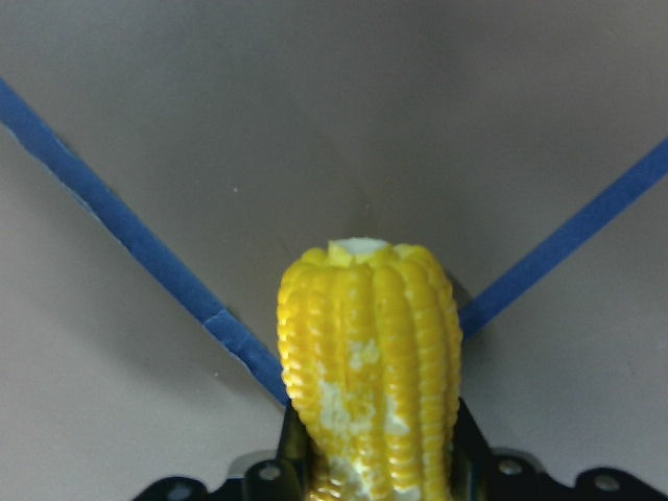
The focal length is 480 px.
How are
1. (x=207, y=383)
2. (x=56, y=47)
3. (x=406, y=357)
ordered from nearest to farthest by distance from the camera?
(x=406, y=357) → (x=56, y=47) → (x=207, y=383)

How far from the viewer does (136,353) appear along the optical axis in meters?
0.16

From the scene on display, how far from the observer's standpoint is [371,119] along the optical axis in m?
0.15

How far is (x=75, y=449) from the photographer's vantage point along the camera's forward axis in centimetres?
16.5

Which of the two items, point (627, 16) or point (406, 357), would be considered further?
point (627, 16)

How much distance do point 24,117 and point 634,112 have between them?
7.39 inches

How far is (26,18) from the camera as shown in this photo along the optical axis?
5.47 inches

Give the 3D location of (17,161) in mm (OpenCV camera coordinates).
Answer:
(-97, -28, 146)

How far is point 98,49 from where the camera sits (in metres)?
0.14

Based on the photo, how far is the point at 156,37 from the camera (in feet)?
0.47

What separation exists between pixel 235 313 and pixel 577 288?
0.12m

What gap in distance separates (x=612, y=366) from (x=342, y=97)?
13.1 centimetres

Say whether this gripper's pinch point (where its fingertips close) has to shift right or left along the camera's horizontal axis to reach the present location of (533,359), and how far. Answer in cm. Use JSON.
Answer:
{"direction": "right", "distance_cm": 5.6}

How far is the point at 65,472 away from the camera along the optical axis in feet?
0.55

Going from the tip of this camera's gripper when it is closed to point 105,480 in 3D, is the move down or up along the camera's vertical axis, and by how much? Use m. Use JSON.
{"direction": "down", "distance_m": 0.022}

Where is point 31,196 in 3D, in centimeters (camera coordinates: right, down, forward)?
(-9.4, -1.7, 14.9)

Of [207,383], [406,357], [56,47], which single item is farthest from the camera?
[207,383]

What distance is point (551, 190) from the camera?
0.16m

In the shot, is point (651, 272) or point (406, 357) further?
point (651, 272)

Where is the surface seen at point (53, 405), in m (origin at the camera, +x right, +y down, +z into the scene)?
(-0.095, 0.051, 0.162)

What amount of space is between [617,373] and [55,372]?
0.19 metres

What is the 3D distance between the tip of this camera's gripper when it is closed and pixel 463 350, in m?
0.04

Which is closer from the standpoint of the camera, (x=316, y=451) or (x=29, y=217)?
(x=316, y=451)

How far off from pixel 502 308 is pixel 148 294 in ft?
0.38

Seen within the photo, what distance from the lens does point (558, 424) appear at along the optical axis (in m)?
0.17

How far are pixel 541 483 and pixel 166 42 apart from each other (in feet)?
0.49

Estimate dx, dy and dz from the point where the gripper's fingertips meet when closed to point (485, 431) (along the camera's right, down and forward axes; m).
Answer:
(0.041, 0.006, 0.012)
